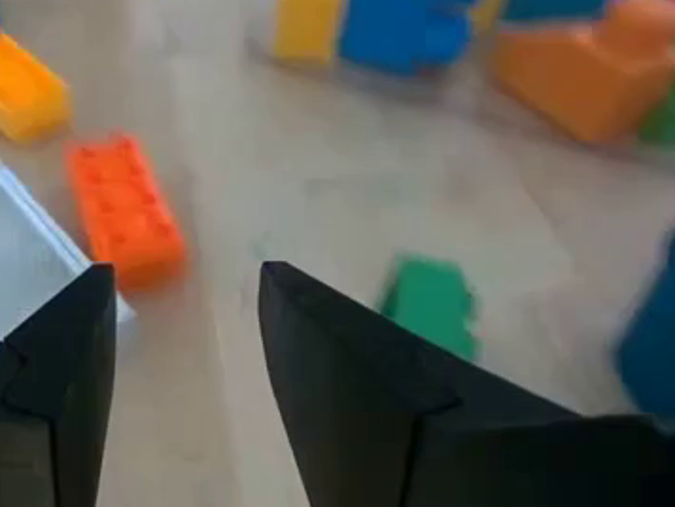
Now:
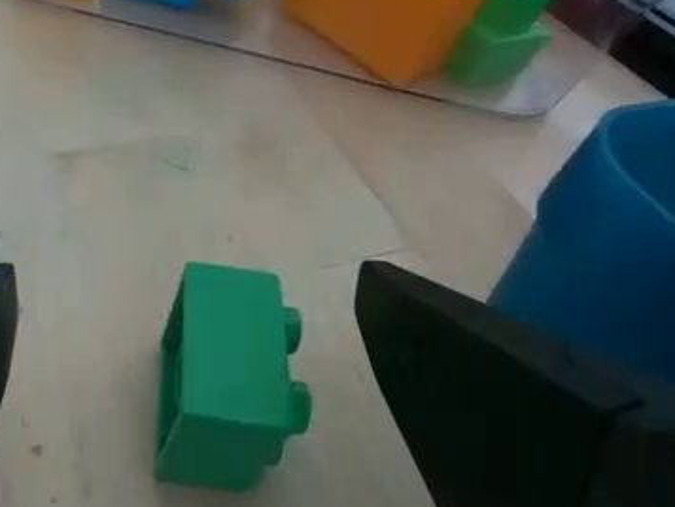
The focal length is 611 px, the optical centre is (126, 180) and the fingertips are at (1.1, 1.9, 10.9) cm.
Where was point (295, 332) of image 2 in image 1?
[472, 305]
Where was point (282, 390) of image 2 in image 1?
[459, 334]
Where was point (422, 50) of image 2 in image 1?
[611, 116]
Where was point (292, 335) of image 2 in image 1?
[466, 305]
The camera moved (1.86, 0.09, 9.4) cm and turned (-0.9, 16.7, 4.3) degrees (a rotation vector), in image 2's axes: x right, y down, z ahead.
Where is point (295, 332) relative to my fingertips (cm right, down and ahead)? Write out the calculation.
In image 1: (472, 305)
Lens distortion: small
Corrected for the turn = (472, 305) rotated by (0.9, -16.7, -4.3) degrees = (271, 265)
Disparity in y = 265 - 332 = -67 px
Pixels from centre = 265 - 180 = 85 px
Depth = (focal length · move down - pixels from centre · move ahead) / disparity = (611 · 0.09 - 85 · 9.4) / (-67) = (54.99 - 799) / (-67) = -744.01 / (-67) = 11.1 cm
Right of the camera = (x - centre x) · depth / focal length = (295 - 126) · 11.1 / 611 = 3.1 cm
Down from the camera = (y - centre y) · depth / focal length = (332 - 180) · 11.1 / 611 = 2.8 cm
From the fingertips = (right, down, depth) - fingertips = (3.1, 2.8, 11.1) - (1.1, 1.9, 10.9) = (2.0, 0.9, 0.2) cm
If I closed now, would that point be between the fingertips? maybe
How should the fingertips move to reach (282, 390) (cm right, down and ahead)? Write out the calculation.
In image 1: (459, 334)
Lens distortion: small
Corrected for the turn = (459, 334) rotated by (0.9, -16.7, -4.3) degrees = (263, 292)
Disparity in y = 292 - 390 = -98 px
Pixels from centre = 292 - 180 = 112 px
Depth = (focal length · move down - pixels from centre · move ahead) / disparity = (611 · 0.09 - 112 · 9.4) / (-98) = (54.99 - 1052.8) / (-98) = -997.81 / (-98) = 10.2 cm
Right of the camera = (x - centre x) · depth / focal length = (282 - 126) · 10.2 / 611 = 2.6 cm
Down from the camera = (y - centre y) · depth / focal length = (390 - 180) · 10.2 / 611 = 3.5 cm
From the fingertips = (right, down, depth) - fingertips = (2.6, 3.5, 10.2) - (1.1, 1.9, 10.9) = (1.5, 1.6, -0.7) cm
If I closed now, would that point be between the fingertips? maybe
